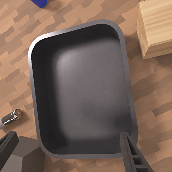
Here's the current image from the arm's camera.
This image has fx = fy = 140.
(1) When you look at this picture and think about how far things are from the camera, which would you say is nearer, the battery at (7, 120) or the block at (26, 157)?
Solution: The block, it seems.
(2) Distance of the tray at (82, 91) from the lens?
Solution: About 18.0 centimetres from the camera.
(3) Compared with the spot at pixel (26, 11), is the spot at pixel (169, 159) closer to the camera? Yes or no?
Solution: Yes
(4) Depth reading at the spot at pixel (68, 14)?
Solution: About 19.1 centimetres.
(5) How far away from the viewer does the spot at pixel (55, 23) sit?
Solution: It's 19.7 centimetres away.
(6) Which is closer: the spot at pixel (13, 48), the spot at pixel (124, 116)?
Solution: The closer one is the spot at pixel (124, 116).
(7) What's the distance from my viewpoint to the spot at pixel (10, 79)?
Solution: The camera is 22.2 centimetres from the spot at pixel (10, 79).
